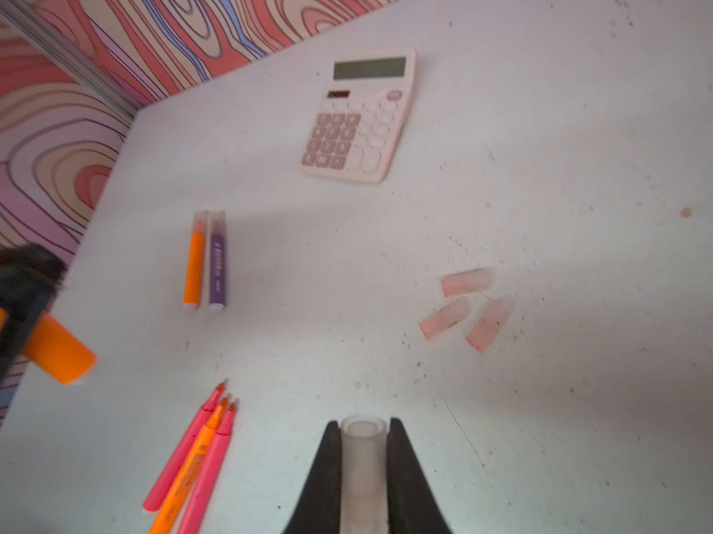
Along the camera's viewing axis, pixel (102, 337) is 41.3 centimetres out.
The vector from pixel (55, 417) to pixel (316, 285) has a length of 39.3 centimetres.
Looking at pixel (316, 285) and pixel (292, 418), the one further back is pixel (316, 285).
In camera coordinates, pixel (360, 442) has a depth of 8.5 centimetres.
